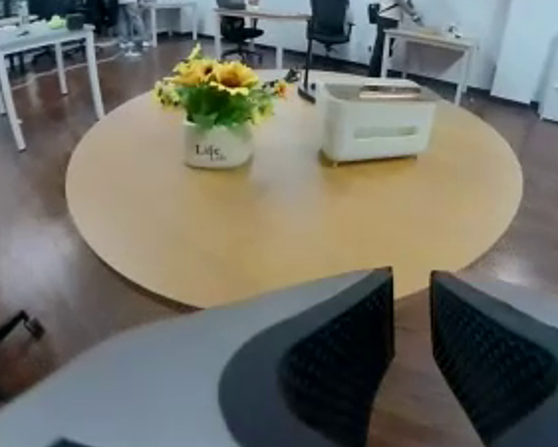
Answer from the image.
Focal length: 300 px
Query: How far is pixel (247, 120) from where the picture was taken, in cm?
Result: It's about 47.3 centimeters away.
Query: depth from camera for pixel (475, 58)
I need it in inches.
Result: 109.2 inches or so.
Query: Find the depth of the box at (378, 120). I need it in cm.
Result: 43.9 centimeters.
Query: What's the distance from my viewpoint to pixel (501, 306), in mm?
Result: Maybe 71 millimeters.
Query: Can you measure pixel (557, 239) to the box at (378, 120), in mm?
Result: ~1518 millimeters
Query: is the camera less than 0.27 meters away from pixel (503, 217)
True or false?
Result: False.
